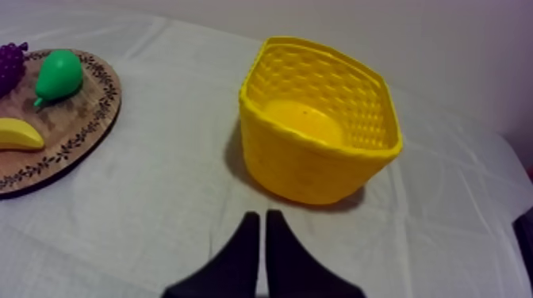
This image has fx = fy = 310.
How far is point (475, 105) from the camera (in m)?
0.66
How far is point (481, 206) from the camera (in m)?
0.45
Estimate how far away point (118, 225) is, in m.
0.27
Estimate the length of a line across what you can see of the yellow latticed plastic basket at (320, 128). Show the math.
Physical size ≈ 16.3 cm
Edges: (241, 89), (388, 163)
Size in pixels = √((388 - 241)² + (163 - 89)²) = 165 px
